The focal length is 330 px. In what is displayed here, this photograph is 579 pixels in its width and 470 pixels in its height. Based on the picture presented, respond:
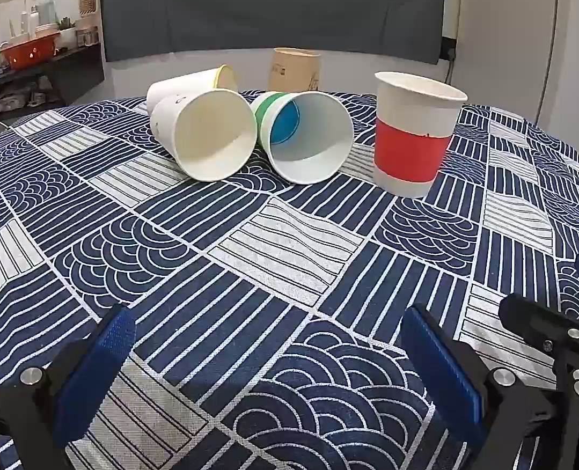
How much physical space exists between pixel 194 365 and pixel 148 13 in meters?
1.036

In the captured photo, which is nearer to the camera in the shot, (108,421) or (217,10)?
(108,421)

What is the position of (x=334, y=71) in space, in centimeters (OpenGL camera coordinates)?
(15.5, 53.2, -98.1)

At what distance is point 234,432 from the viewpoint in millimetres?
112

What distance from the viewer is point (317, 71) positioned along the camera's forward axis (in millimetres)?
318

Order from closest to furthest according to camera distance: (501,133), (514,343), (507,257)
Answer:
(514,343) < (507,257) < (501,133)

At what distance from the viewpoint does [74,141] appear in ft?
1.033

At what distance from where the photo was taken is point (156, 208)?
223mm

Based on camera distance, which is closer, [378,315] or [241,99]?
[378,315]

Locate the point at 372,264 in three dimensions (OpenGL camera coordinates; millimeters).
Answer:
(49, -18, -193)

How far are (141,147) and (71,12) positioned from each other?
0.898 m

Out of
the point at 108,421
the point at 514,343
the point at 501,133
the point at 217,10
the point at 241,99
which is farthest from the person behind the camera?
the point at 217,10

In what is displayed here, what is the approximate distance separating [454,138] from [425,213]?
217 mm

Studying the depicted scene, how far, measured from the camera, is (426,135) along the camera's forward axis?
0.218m

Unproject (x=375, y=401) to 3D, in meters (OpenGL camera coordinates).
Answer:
(0.038, -0.071, -0.126)

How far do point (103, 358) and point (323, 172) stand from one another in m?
0.226

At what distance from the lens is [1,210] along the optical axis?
0.675ft

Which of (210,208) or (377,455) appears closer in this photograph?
(377,455)

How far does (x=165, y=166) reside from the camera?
0.274 metres

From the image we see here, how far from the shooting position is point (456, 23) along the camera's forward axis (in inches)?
35.55

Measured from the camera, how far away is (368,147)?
331 mm

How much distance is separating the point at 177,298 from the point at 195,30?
959 millimetres

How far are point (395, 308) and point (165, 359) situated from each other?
11.8cm
